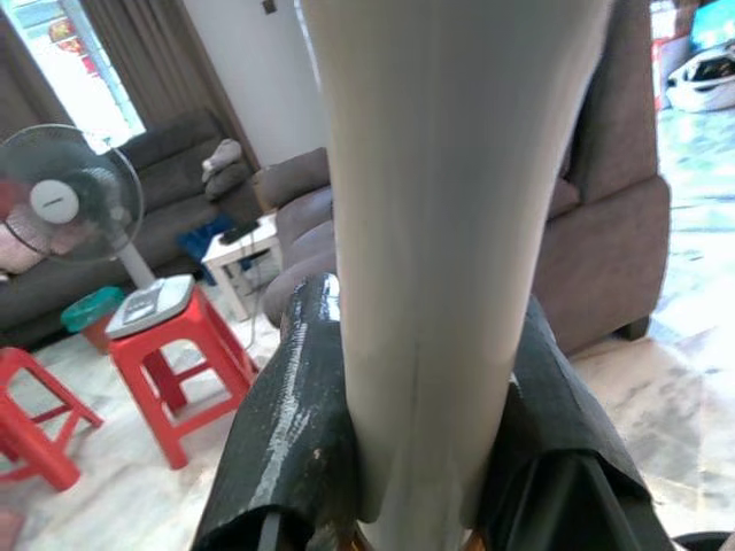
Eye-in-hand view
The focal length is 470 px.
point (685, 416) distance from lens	36.6 inches
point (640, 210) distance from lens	36.4 inches
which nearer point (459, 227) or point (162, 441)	point (459, 227)
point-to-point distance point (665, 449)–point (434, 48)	42.3 inches
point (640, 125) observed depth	34.6 inches
